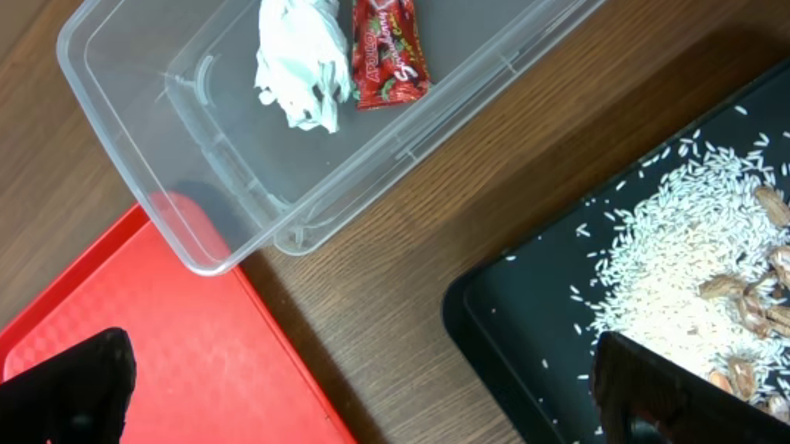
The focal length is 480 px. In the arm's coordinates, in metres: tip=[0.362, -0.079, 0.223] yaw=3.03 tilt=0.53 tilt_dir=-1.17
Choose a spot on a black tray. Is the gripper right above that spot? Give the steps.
Black tray: at (511, 312)
Where the gripper would land: (461, 241)
Gap right in the image ~ 0.031 m
Gap up in the image ~ -0.045 m
Image right, in the arm's axes = (cos(yaw), sin(yaw)) = (cos(3.03), sin(3.03)) = (-0.994, 0.111)
Image up, in the arm's axes = (-sin(yaw), cos(yaw)) = (-0.111, -0.994)
Move = gap right * image right + gap up * image up = 0.031 * (-0.994, 0.111) + (-0.045) * (-0.111, -0.994) = (-0.026, 0.048) m
Goal = tip + move = (0.362, -0.079) + (-0.026, 0.048) = (0.336, -0.031) m
Length of the move = sqrt((-0.026)**2 + 0.048**2) = 0.055 m
Lined up (within 0.02 m)? 0.055 >= 0.02, so no
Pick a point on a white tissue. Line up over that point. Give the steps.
White tissue: at (302, 46)
Where the gripper would land: (461, 241)
Gap right in the image ~ -0.101 m
Gap up in the image ~ 0.130 m
Image right, in the arm's axes = (cos(yaw), sin(yaw)) = (cos(3.03), sin(3.03)) = (-0.994, 0.111)
Image up, in the arm's axes = (-sin(yaw), cos(yaw)) = (-0.111, -0.994)
Move = gap right * image right + gap up * image up = -0.101 * (-0.994, 0.111) + 0.130 * (-0.111, -0.994) = (0.086, -0.140) m
Goal = tip + move = (0.362, -0.079) + (0.086, -0.140) = (0.448, -0.219) m
Length of the move = sqrt(0.086**2 + (-0.140)**2) = 0.164 m
Lined up before moving (within 0.02 m)? 0.164 >= 0.02, so no
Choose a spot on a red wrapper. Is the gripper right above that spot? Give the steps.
Red wrapper: at (390, 71)
Where the gripper would land: (461, 241)
Gap right in the image ~ -0.043 m
Gap up in the image ~ 0.111 m
Image right, in the arm's axes = (cos(yaw), sin(yaw)) = (cos(3.03), sin(3.03)) = (-0.994, 0.111)
Image up, in the arm's axes = (-sin(yaw), cos(yaw)) = (-0.111, -0.994)
Move = gap right * image right + gap up * image up = -0.043 * (-0.994, 0.111) + 0.111 * (-0.111, -0.994) = (0.030, -0.115) m
Goal = tip + move = (0.362, -0.079) + (0.030, -0.115) = (0.392, -0.194) m
Length of the move = sqrt(0.030**2 + (-0.115)**2) = 0.119 m
Lined up (within 0.02 m)? 0.119 >= 0.02, so no
